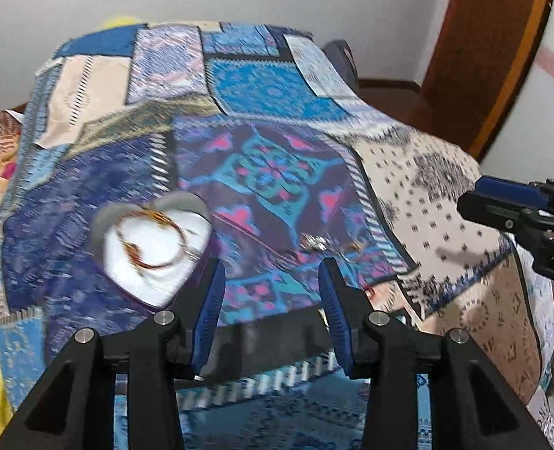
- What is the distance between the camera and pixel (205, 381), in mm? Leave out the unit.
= 156
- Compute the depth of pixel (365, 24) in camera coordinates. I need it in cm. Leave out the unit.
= 133.6
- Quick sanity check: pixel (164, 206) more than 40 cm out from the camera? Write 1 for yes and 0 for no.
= 0
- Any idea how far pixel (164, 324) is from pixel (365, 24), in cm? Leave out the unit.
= 189.3
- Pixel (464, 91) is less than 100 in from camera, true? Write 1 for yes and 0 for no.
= 1
